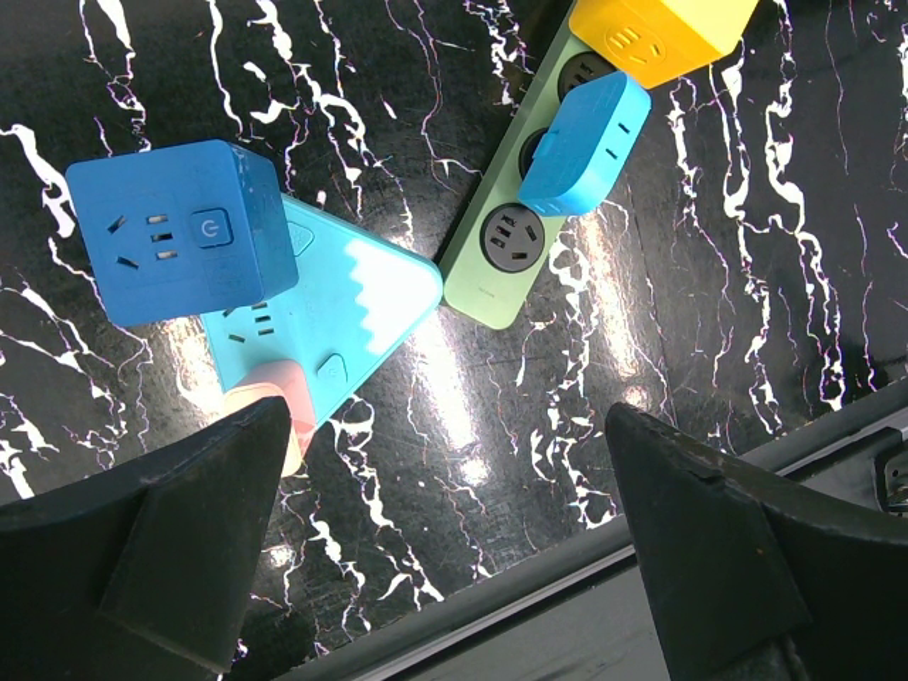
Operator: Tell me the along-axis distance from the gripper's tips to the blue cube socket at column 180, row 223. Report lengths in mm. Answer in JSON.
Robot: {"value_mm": 76}
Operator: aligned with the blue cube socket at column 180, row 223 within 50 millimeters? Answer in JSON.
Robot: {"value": false}
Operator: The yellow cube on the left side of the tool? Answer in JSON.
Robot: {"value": false}
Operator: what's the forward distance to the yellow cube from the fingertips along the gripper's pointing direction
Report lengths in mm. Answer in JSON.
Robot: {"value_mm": 192}
